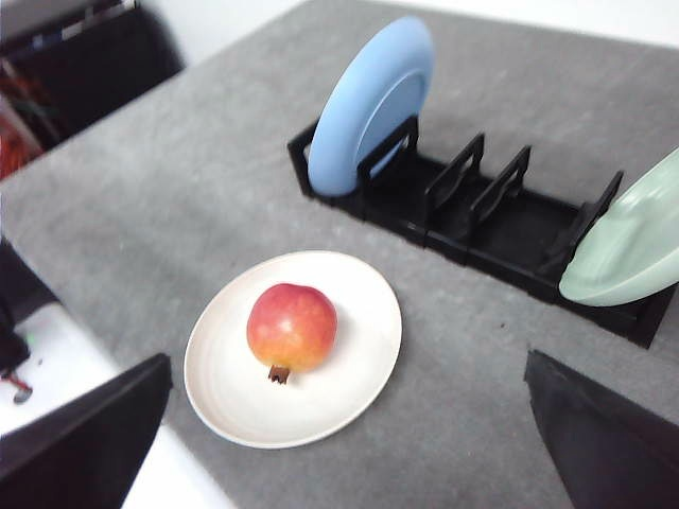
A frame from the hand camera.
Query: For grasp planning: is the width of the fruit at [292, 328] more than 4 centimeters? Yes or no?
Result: Yes.
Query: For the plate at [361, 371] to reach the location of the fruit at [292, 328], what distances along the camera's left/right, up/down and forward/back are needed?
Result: Left by 5.7 centimeters, up by 4.3 centimeters, back by 3.1 centimeters.
